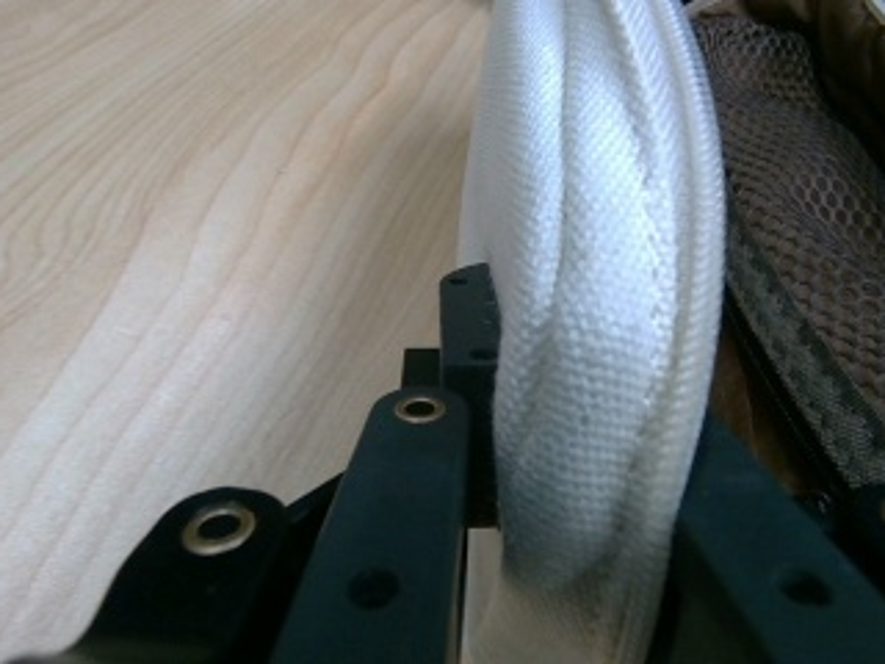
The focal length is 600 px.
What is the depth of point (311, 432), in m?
0.158
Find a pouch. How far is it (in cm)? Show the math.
Position in the image: (595, 278)
Endpoints: (501, 331), (717, 331)
Size in pixels = 717 - 501 = 216 px
True size ≈ 2.5 cm
Distance from the camera = focal length * true size / size in pixels = 600 * 2.5 / 216 = 6.9 cm
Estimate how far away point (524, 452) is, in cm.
7.4
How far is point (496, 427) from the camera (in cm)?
7.8
